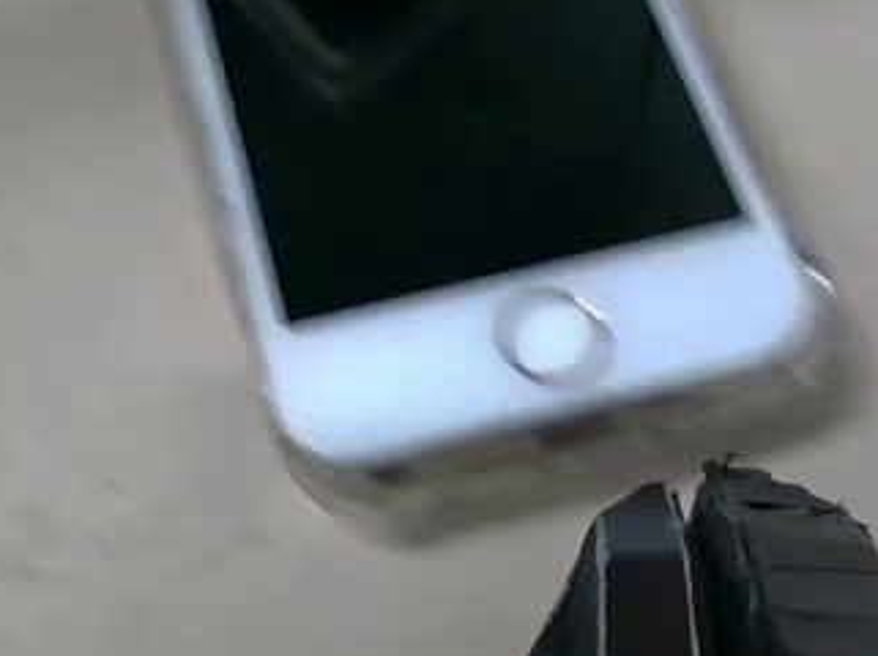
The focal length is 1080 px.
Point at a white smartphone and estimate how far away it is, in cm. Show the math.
Position in the image: (515, 263)
Edge pixels: (205, 173), (699, 41)
Apparent size = sqrt((699 - 205)^2 + (173 - 41)^2) = 511 px
Actual size: about 5.9 cm
Distance from the camera = focal length * actual size / apparent size = 1080 * 5.9 / 511 = 12.5 cm
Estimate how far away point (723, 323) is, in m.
0.115
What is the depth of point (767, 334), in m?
0.116
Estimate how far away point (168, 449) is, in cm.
11.2
